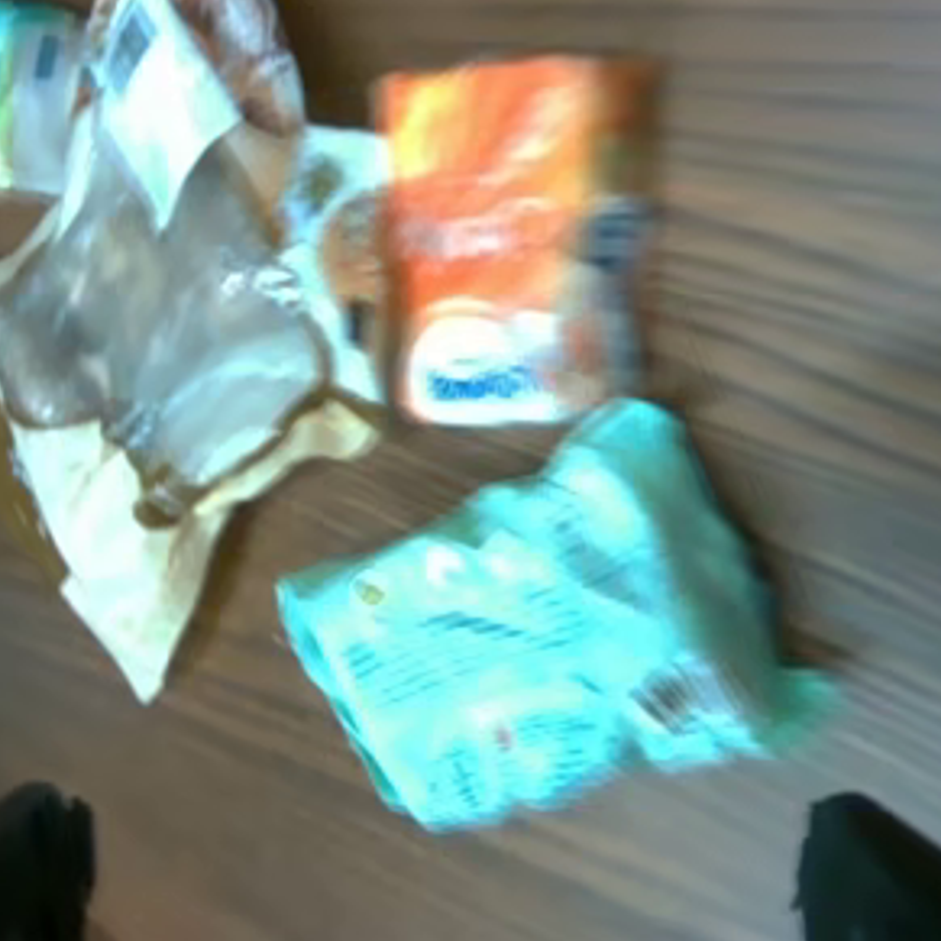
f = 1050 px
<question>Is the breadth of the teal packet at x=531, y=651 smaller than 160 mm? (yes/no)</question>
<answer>yes</answer>
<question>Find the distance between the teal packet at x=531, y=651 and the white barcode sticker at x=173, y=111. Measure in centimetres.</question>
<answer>Roughly 15.2 cm in a straight line.</answer>
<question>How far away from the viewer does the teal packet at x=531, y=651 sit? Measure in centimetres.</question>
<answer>Looks like 23.6 cm.</answer>
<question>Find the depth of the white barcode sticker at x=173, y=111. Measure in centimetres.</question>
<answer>Close to 24.9 cm.</answer>
